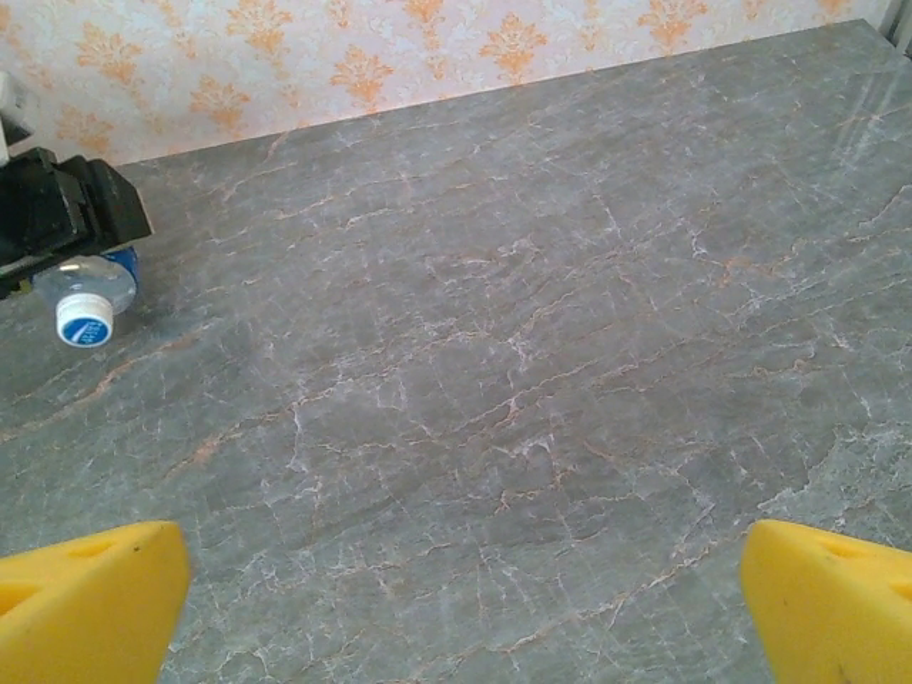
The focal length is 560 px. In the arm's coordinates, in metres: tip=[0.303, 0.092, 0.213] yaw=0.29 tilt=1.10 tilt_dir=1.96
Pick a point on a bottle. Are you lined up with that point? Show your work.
Bottle: pixel (87, 288)
Going straight down, the gripper lands at: (549, 673)
Offset right in the picture ~ -0.275 m
Offset up in the picture ~ 0.217 m
Picture right, in the arm's axes = (cos(yaw), sin(yaw)) = (cos(0.29), sin(0.29)) = (0.958, 0.286)
Picture up, in the arm's axes = (-sin(yaw), cos(yaw)) = (-0.286, 0.958)
Move = offset right * picture right + offset up * picture up = -0.275 * (0.958, 0.286) + 0.217 * (-0.286, 0.958) = (-0.326, 0.129) m
Target = tip + move = (0.303, 0.092) + (-0.326, 0.129) = (-0.023, 0.221) m
Distance to move = sqrt((-0.326)**2 + 0.129**2) = 0.351 m
Lined up (within 0.02 m)? 0.351 >= 0.02, so no
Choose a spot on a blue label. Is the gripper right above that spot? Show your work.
Blue label: pixel (83, 331)
Going straight down, the gripper lands at: (549, 673)
Offset right in the picture ~ -0.276 m
Offset up in the picture ~ 0.189 m
Picture right, in the arm's axes = (cos(yaw), sin(yaw)) = (cos(0.29), sin(0.29)) = (0.958, 0.286)
Picture up, in the arm's axes = (-sin(yaw), cos(yaw)) = (-0.286, 0.958)
Move = offset right * picture right + offset up * picture up = -0.276 * (0.958, 0.286) + 0.189 * (-0.286, 0.958) = (-0.318, 0.102) m
Target = tip + move = (0.303, 0.092) + (-0.318, 0.102) = (-0.015, 0.194) m
Distance to move = sqrt((-0.318)**2 + 0.102**2) = 0.334 m
Lined up (within 0.02 m)? 0.334 >= 0.02, so no
